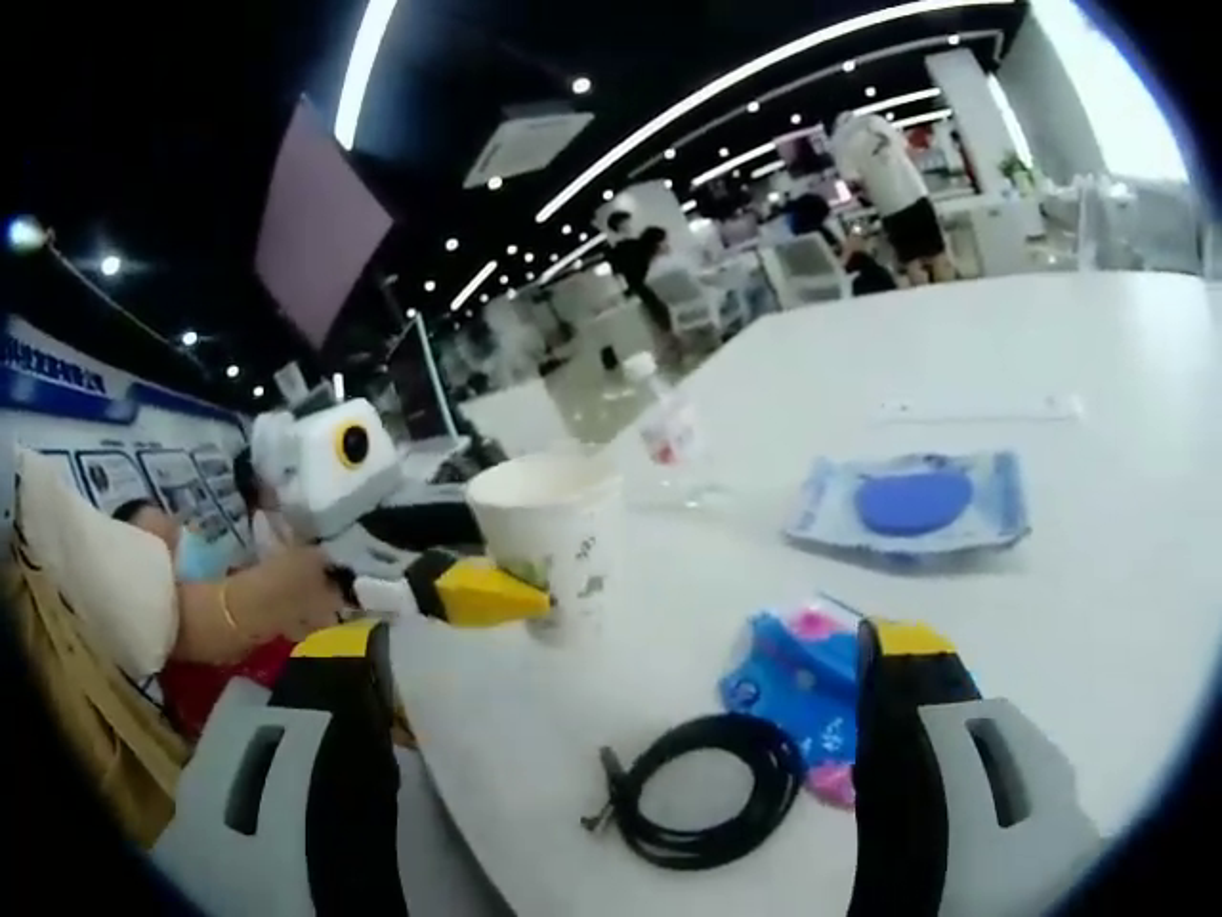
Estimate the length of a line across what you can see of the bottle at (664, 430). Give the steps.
Physical size ≈ 5.7 cm
Edge pixels: (644, 438), (696, 420)
Size in the image = √((696 - 644)² + (438 - 420)²) = 55 px
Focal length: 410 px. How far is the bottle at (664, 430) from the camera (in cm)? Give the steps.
Depth = focal length · physical size / size in the image = 410 · 5.7 / 55 = 42.5 cm
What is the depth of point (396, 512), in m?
0.22
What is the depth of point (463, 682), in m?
0.34
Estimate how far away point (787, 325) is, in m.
0.90
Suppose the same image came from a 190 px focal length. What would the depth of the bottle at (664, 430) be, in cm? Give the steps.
Depth = focal length · physical size / size in the image = 190 · 5.7 / 55 = 19.7 cm
